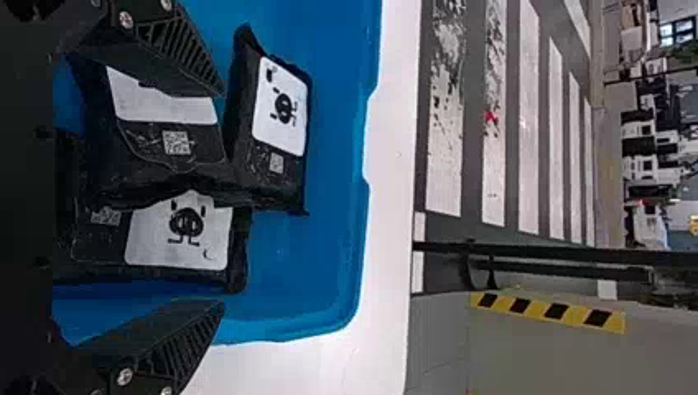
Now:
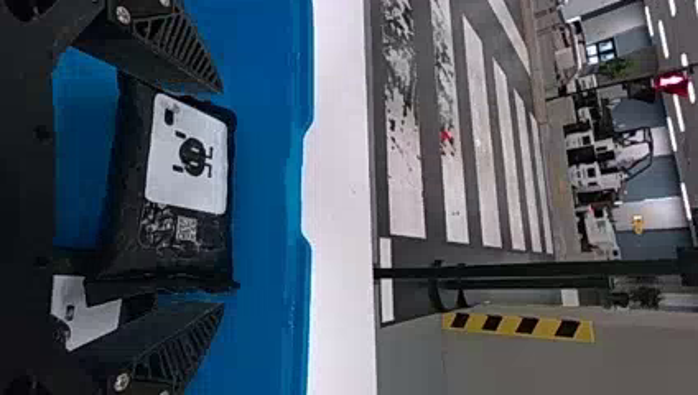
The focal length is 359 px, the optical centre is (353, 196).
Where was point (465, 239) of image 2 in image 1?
[500, 222]
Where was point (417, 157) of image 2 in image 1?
[458, 136]
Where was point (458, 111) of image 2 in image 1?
[506, 91]
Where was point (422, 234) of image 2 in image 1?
[457, 212]
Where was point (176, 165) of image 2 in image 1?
[273, 113]
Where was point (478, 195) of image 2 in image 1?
[518, 179]
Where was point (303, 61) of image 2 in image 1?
[372, 35]
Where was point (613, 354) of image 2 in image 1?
[643, 348]
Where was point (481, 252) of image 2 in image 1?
[516, 237]
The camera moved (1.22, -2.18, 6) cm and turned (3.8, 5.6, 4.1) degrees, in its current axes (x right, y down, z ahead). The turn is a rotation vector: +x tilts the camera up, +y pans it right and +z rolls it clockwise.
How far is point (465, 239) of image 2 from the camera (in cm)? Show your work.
In image 1: (500, 222)
Lens distortion: small
With the camera's turn undone = (500, 222) rotated by (-3.8, -5.6, -4.1) degrees = (463, 236)
Disparity in y = 236 - 239 = -3 px, too small to triangulate
Depth by eye ≈ 268.3 cm
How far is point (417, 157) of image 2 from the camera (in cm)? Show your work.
In image 1: (458, 136)
Lens distortion: small
With the camera's turn undone = (458, 136) rotated by (-3.8, -5.6, -4.1) degrees = (417, 155)
Disparity in y = 155 - 157 = -2 px, too small to triangulate
Depth by eye ≈ 223.9 cm
